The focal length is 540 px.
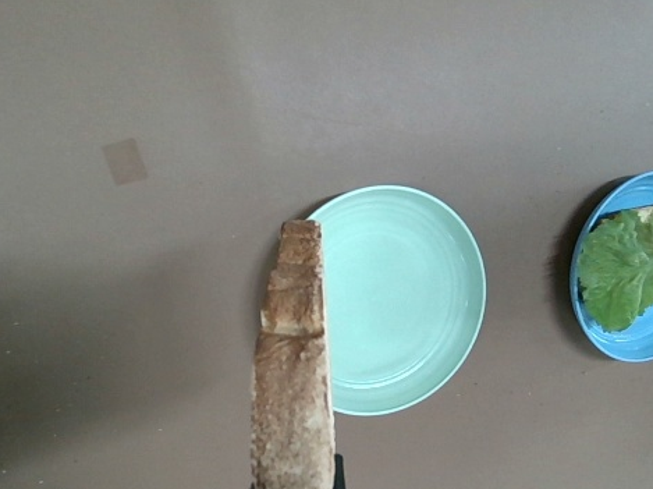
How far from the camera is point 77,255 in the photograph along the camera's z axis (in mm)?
398

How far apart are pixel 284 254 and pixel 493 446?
0.471m

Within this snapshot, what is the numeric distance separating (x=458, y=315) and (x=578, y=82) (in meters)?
0.246

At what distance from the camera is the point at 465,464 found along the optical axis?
0.528 m

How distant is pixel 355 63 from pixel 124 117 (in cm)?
18.3

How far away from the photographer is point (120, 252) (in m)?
0.407

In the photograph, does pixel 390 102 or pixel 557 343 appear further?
pixel 557 343

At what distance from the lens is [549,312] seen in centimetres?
53.4

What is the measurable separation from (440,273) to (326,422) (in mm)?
375

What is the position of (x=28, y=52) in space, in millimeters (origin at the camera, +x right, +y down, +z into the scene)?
(-200, -129, 374)

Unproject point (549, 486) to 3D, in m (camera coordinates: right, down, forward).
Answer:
(0.244, 0.265, 0.565)

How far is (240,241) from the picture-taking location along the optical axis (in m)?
0.433

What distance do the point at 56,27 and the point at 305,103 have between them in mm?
180

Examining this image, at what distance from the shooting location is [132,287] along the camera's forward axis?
1.353 feet

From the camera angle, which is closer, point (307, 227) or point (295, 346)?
point (295, 346)

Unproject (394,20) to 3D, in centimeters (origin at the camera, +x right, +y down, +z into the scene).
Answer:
(5.6, -18.1, 44.8)

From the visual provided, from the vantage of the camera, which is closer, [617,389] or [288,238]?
[288,238]

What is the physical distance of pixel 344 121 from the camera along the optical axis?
0.446 metres

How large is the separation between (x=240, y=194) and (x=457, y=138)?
0.647ft

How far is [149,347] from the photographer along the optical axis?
1.382 ft

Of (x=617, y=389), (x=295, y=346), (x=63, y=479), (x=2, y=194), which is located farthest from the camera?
(x=617, y=389)

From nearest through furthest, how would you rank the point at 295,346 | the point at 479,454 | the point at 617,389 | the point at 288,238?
the point at 295,346, the point at 288,238, the point at 479,454, the point at 617,389

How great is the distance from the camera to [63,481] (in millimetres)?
413
